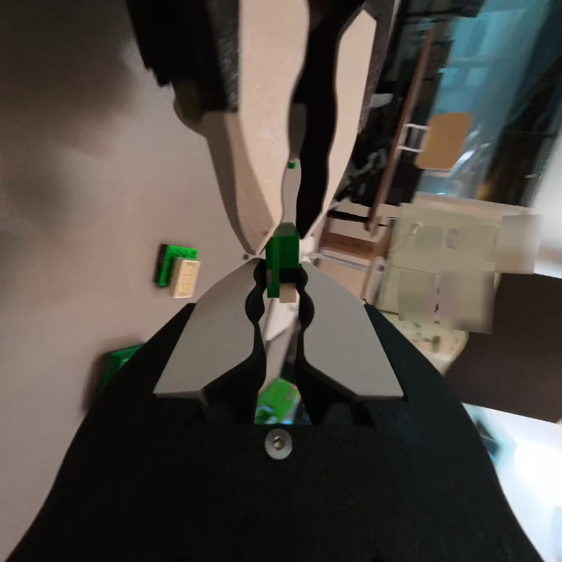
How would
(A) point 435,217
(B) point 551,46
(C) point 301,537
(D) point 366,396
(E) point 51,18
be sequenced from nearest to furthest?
(C) point 301,537 → (D) point 366,396 → (E) point 51,18 → (A) point 435,217 → (B) point 551,46

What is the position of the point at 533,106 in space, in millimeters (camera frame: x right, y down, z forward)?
(3253, -2247, 3035)

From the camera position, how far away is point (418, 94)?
3.567 m

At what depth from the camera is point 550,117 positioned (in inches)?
116.94

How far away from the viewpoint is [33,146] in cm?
10.5

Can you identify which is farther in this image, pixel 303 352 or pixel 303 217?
pixel 303 217

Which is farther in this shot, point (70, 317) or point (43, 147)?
point (70, 317)

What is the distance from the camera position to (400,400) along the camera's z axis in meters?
0.062

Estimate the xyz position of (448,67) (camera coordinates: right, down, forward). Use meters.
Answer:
(2.424, -3.084, 3.410)

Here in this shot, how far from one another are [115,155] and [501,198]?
4.438 m

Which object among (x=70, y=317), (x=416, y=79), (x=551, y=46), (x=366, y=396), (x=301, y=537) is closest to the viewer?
(x=301, y=537)

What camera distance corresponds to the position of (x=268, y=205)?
8.9 cm

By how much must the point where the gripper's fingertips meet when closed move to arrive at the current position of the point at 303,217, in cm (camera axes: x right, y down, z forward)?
(1.1, -2.4, -1.8)

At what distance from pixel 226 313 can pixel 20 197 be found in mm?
109

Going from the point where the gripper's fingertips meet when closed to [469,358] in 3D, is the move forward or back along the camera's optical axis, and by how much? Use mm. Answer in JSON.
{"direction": "forward", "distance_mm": 303}

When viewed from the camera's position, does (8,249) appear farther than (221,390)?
Yes

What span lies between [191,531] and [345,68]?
141 millimetres

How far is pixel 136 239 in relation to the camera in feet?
0.529

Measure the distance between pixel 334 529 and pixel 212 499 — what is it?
0.84 inches

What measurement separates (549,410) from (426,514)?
697mm

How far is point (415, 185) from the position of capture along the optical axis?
2431 millimetres

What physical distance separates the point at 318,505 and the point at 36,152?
0.541ft

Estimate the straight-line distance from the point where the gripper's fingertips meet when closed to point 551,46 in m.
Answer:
5.296

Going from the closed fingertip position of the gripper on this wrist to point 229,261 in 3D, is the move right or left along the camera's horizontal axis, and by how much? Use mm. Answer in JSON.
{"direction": "left", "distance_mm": 60}

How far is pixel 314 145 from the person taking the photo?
10.7 cm

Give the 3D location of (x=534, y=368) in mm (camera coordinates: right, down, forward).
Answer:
(473, 163, 439)

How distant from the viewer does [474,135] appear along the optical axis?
328.4 cm
